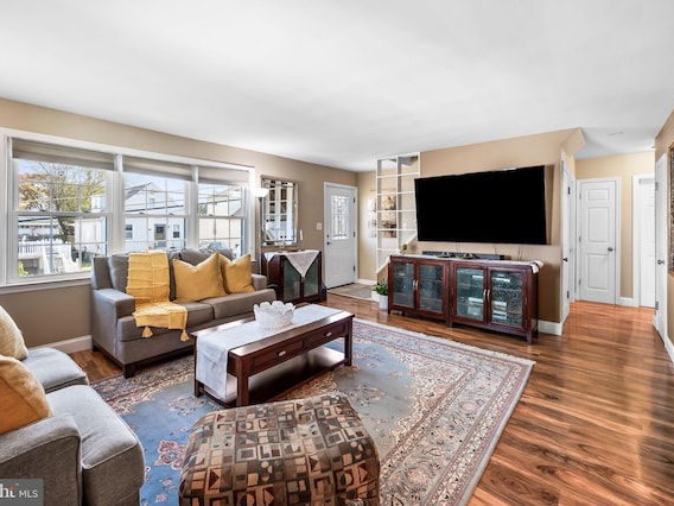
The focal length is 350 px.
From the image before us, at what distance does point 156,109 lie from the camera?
331 centimetres

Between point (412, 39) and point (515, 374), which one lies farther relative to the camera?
point (515, 374)

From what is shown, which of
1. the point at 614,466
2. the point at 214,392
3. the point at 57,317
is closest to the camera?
the point at 614,466

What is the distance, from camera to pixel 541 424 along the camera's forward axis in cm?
214

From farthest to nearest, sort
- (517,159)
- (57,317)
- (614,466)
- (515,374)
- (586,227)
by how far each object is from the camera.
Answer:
1. (586,227)
2. (517,159)
3. (57,317)
4. (515,374)
5. (614,466)

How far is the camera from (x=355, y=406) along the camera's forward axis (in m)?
2.34

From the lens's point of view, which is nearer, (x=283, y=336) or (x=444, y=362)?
(x=283, y=336)

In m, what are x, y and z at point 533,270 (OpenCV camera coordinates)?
(2.08, 0.18, 3.63)

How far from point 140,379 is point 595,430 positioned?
126 inches

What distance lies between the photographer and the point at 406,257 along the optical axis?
4.59 m

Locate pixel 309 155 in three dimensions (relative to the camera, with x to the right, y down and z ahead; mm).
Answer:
(-430, -1512, 5345)

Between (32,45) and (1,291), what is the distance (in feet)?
6.91

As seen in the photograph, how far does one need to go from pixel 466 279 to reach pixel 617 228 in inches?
119

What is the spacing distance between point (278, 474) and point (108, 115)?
147 inches

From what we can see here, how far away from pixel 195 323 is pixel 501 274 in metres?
3.23

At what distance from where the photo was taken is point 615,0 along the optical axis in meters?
1.72

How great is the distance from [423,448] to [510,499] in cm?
47

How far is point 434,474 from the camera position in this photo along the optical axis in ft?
5.61

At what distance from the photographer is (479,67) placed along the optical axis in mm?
2435

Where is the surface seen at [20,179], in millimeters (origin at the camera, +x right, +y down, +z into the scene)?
(-2897, -668, 3195)

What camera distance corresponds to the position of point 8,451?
1.00m

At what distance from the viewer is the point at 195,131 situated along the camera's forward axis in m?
4.02

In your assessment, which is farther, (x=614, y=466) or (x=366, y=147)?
(x=366, y=147)
